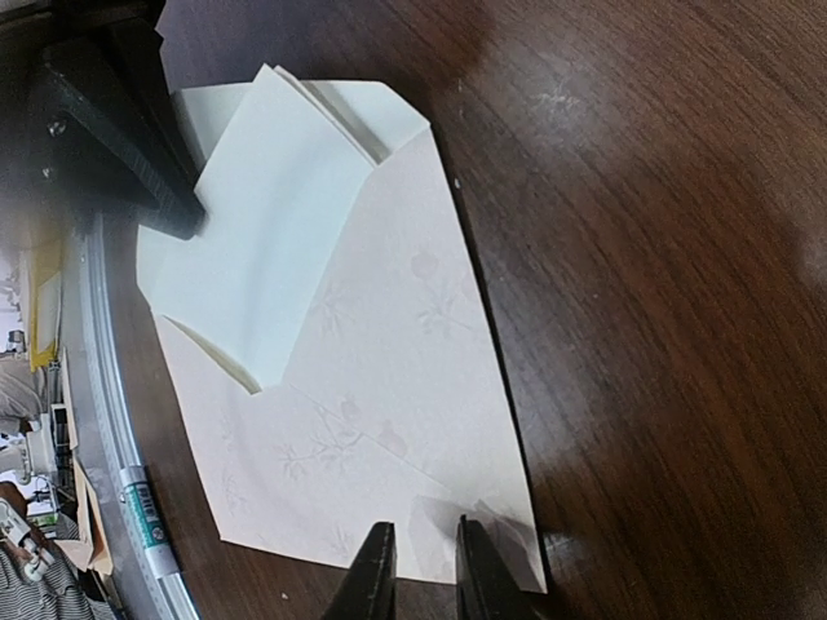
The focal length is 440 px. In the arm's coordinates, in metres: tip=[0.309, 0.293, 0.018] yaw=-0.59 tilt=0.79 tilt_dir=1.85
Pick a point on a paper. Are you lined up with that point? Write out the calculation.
Paper: pixel (237, 284)
Going straight down, the gripper lands at: (447, 530)
Error right in the picture ≈ -0.078 m
Error up in the picture ≈ 0.067 m
Picture right, in the arm's axes = (cos(yaw), sin(yaw)) = (cos(-0.59), sin(-0.59)) = (0.831, -0.556)
Picture up, in the arm's axes = (-sin(yaw), cos(yaw)) = (0.556, 0.831)
Move = error right · picture right + error up · picture up = -0.078 · (0.831, -0.556) + 0.067 · (0.556, 0.831) = (-0.028, 0.099) m
Goal = tip + move = (0.309, 0.293) + (-0.028, 0.099) = (0.281, 0.392) m
Distance to move = √((-0.028)² + 0.099²) = 0.103 m
Lined up (within 0.02 m)? 0.103 ≥ 0.02, so no
